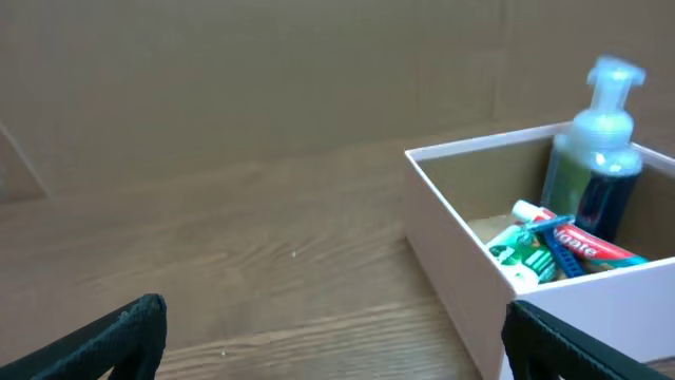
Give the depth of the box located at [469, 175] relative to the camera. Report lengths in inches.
Roughly 13.9 in
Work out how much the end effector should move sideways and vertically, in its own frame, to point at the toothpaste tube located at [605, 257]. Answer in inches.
8.6 in to the right and 3.8 in down
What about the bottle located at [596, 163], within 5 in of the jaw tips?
No
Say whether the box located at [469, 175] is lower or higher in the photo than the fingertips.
Higher
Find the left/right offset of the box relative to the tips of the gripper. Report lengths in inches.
5.3 in to the right
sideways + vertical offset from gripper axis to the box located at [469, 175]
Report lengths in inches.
5.3 in to the right and 2.7 in down
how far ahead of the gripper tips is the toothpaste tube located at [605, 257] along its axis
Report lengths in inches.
Roughly 6.1 in
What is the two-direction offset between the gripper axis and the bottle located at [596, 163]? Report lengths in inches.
8.3 in to the right and 1.2 in down
